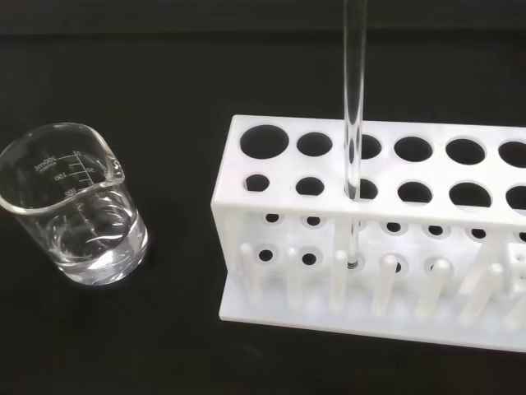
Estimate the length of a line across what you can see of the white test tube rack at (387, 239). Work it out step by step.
True span ≈ 13.3 cm
Opposite edges: (366, 335), (375, 120)
Apparent span = √((375 - 366)² + (335 - 120)²) = 215 px
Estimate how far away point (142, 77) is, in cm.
47.9
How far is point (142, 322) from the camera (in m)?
0.33
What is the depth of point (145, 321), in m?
0.33
